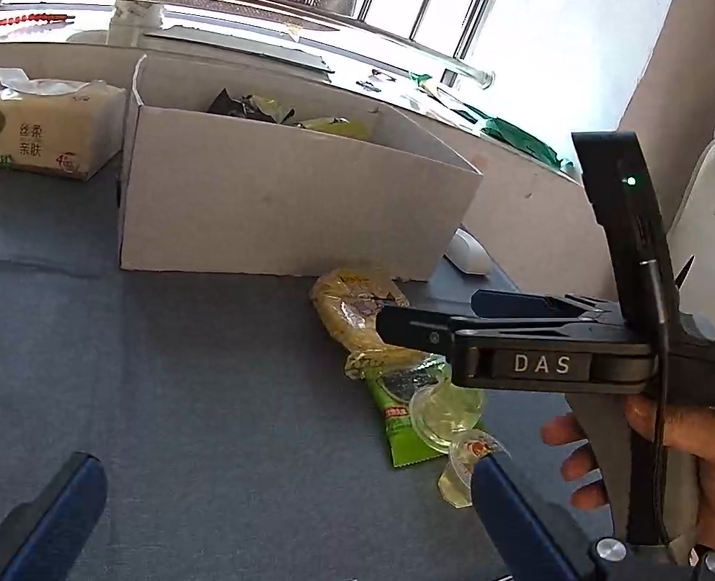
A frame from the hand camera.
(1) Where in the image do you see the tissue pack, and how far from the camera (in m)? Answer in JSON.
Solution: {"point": [48, 131], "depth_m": 0.314}
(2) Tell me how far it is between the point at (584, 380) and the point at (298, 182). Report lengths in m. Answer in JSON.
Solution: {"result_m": 0.223}
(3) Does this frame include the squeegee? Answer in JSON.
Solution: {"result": false}
